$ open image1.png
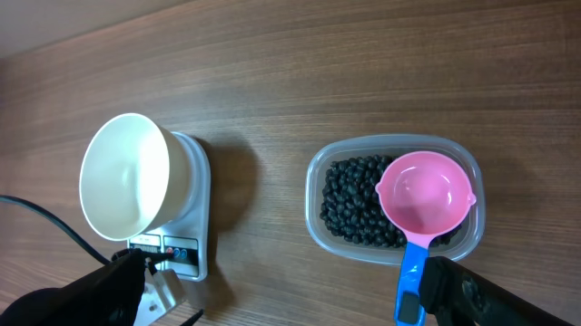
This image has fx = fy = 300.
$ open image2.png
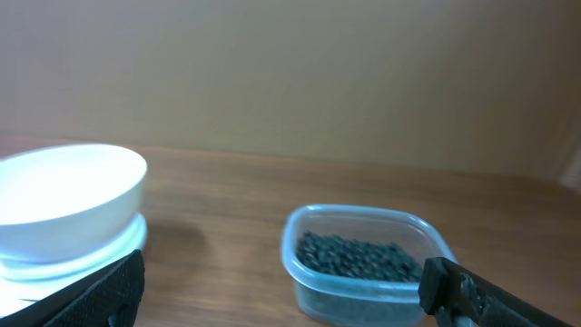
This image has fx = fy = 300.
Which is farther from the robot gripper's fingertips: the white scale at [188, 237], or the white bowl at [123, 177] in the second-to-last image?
white bowl
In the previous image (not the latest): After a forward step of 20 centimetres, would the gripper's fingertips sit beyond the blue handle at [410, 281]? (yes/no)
yes
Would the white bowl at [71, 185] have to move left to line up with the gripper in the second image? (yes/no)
no
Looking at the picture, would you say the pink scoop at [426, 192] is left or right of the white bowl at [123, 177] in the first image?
right
